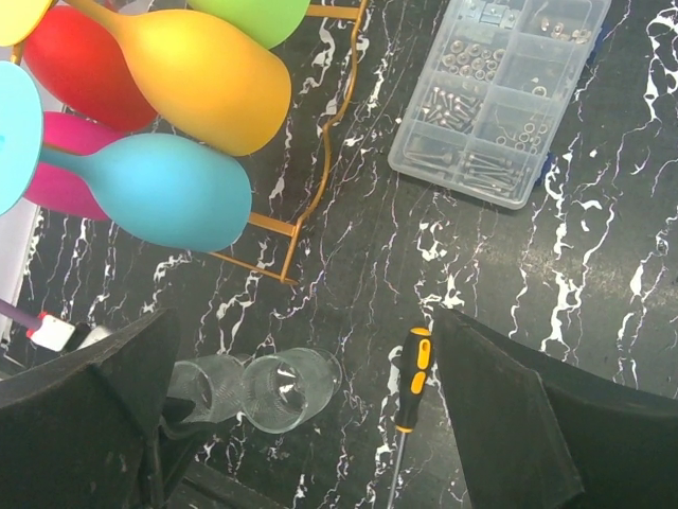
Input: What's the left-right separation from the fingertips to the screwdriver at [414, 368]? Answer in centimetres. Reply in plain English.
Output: I need to move sideways to line up with the screwdriver at [414, 368], and the move is 11.0 centimetres to the right.
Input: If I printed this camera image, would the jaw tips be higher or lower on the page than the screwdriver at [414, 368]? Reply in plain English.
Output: The jaw tips are higher in the camera image.
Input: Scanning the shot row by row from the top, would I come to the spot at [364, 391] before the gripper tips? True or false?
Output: False.
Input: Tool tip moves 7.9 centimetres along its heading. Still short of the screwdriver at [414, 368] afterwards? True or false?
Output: true
